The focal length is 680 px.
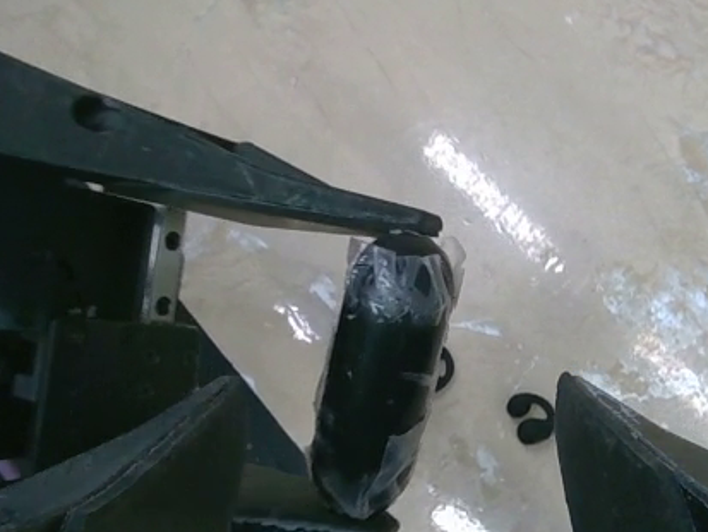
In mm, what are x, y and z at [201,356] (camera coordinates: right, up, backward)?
(-90, -54, -407)

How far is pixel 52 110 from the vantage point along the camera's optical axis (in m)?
0.148

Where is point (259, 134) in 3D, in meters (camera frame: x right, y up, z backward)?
(-0.058, 0.081, -0.430)

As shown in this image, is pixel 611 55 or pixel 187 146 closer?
pixel 187 146

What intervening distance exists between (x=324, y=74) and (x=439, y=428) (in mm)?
225

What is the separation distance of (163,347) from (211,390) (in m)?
0.075

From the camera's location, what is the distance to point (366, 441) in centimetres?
14.2

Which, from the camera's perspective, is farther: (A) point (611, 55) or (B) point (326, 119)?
(B) point (326, 119)

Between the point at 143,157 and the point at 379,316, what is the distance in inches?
2.49

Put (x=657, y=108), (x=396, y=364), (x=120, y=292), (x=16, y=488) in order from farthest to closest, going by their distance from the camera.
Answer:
(x=657, y=108)
(x=120, y=292)
(x=396, y=364)
(x=16, y=488)

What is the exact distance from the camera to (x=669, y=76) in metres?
0.356

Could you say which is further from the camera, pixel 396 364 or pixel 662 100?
pixel 662 100

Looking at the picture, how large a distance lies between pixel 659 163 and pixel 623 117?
1.28 inches

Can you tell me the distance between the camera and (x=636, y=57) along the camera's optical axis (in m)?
0.364

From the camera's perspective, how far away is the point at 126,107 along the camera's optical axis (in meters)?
0.153

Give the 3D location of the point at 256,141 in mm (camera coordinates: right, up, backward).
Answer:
(-60, 77, -430)

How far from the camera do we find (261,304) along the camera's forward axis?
40.2 cm

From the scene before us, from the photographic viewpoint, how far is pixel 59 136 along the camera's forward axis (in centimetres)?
14.8

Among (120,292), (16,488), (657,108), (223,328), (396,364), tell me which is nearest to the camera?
(16,488)

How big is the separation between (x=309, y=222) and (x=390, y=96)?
25.9 centimetres

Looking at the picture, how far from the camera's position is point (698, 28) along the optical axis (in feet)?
1.170

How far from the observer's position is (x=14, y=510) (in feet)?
0.249

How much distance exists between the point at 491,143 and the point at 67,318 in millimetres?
265
